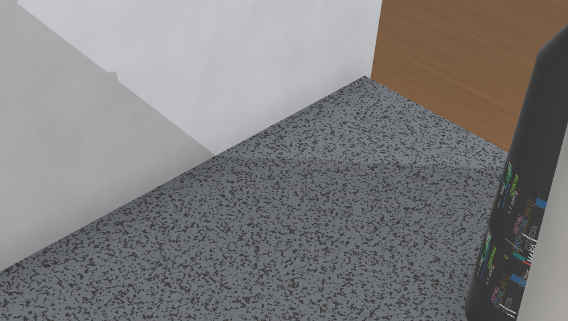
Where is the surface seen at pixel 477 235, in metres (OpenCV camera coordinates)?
(0.174, 0.067, 0.728)

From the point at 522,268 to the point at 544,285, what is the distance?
11.21 inches

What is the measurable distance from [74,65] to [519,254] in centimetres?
35.4

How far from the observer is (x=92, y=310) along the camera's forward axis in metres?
0.631

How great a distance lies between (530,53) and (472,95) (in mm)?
317

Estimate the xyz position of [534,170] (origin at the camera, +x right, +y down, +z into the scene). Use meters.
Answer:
(0.164, 0.006, 0.530)

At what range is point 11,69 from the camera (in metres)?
0.571

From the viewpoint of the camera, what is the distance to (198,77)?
0.721m

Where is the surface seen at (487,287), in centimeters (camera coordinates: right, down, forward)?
(15.3, 9.6, 60.9)

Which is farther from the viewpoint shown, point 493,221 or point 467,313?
point 467,313

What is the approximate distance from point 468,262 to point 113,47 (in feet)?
1.142

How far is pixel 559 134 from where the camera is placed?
1.653ft

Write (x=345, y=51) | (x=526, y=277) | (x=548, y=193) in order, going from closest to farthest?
(x=548, y=193) < (x=526, y=277) < (x=345, y=51)

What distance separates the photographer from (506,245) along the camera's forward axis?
575 mm

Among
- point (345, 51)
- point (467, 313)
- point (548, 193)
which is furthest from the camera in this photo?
point (345, 51)

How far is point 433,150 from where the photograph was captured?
2.704ft

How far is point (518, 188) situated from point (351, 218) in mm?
214

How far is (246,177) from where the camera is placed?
772 mm

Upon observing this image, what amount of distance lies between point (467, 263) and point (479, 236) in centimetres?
4.0

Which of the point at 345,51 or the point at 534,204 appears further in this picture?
the point at 345,51

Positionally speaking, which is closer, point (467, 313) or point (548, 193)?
point (548, 193)

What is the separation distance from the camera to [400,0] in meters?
2.546

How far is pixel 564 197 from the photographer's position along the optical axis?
279mm
